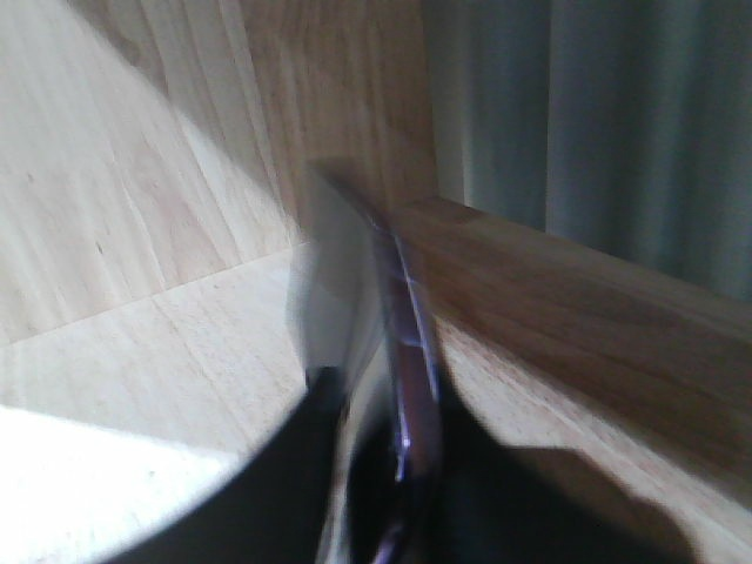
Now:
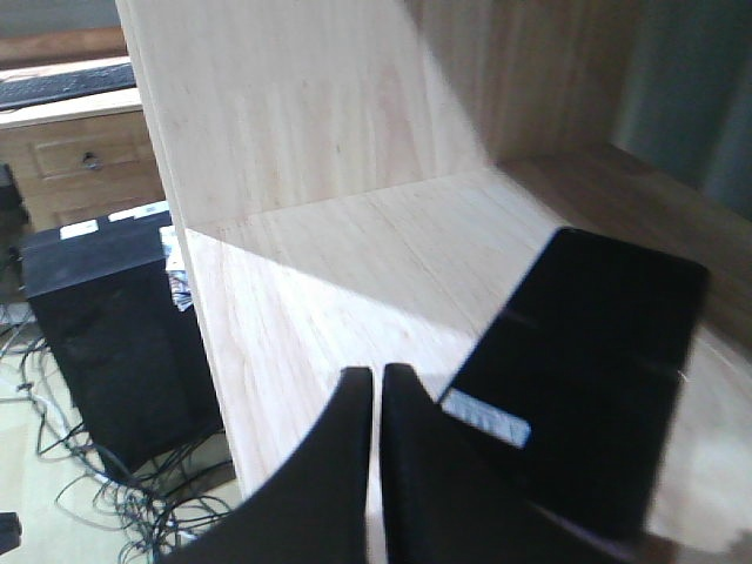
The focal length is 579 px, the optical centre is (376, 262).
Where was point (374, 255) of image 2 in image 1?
[142, 369]
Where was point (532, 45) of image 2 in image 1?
[315, 103]
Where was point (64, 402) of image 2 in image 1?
out of view
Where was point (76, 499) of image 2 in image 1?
out of view
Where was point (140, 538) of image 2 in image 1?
out of view
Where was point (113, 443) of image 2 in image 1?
out of view
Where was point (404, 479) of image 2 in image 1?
on the gripper
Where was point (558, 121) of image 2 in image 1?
[375, 181]
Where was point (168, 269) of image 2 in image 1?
hidden
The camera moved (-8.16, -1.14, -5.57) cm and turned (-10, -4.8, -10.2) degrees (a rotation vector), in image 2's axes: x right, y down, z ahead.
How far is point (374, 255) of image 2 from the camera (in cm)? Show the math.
Same point in image 1: (142, 369)
Lens distortion: small
Without the rotation = (142, 369) rotated by (10, 4.8, 10.2) degrees = (193, 229)
Parallax in x = 193 − 374 = -181 px
Pixels from centre = 193 − 376 = -183 px
Depth = (focal length × move right − pixels from centre × move ahead) / parallax = (579 × (-8.16) − (-183) × (-5.57)) / (-181) = (-4724.64 − 1019.31) / (-181) = -5743.95 / (-181) = 31.7 cm
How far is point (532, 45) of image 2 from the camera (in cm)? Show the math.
Same point in image 1: (315, 103)
Lens distortion: small
Without the rotation = (315, 103) rotated by (10, 4.8, 10.2) degrees = (401, -16)
Parallax in x = 401 − 532 = -131 px
Pixels from centre = 401 − 376 = 25 px
Depth = (focal length × move right − pixels from centre × move ahead) / parallax = (579 × (-8.16) − 25 × (-5.57)) / (-131) = (-4724.64 − (-139.25)) / (-131) = -4585.39 / (-131) = 35.0 cm
